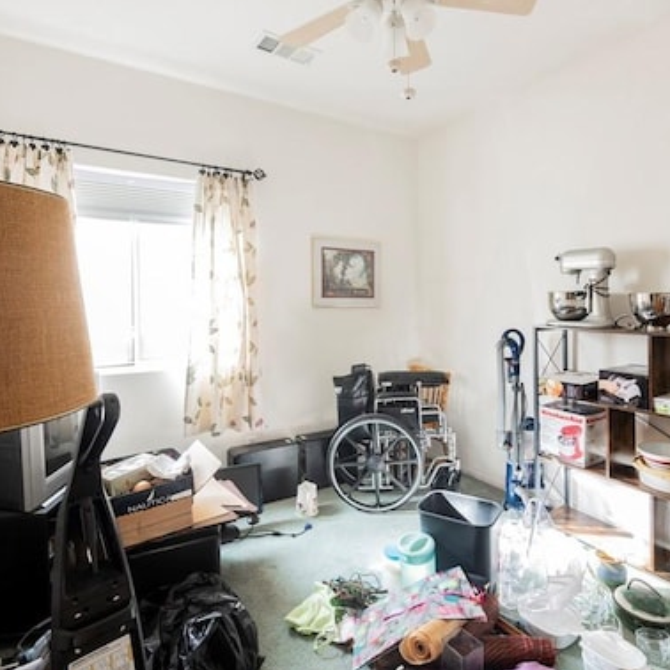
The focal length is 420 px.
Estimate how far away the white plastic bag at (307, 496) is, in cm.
270.9
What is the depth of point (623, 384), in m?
2.16
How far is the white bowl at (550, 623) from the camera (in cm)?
172.7
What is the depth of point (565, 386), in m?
2.38
